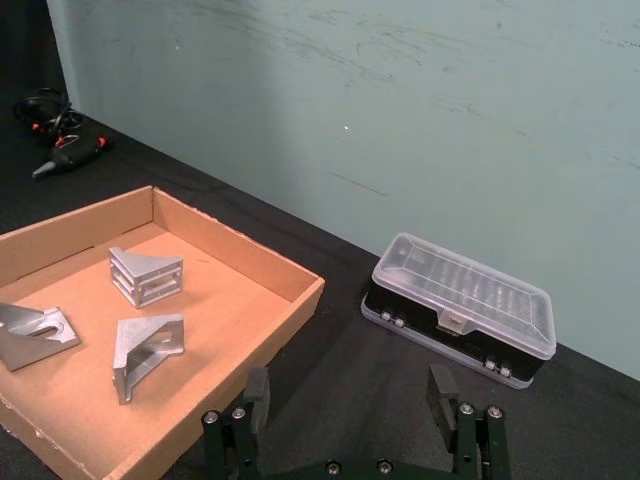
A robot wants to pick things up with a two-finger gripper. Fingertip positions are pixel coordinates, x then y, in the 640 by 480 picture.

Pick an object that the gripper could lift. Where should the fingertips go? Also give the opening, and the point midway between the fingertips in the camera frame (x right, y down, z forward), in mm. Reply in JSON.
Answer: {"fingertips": [[111, 341], [163, 375]], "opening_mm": 46, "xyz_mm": [-121, 78, 259]}

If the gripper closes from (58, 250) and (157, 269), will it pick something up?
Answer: No

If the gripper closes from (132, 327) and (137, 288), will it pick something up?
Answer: No

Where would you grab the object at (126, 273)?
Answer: [[89, 279], [195, 294]]

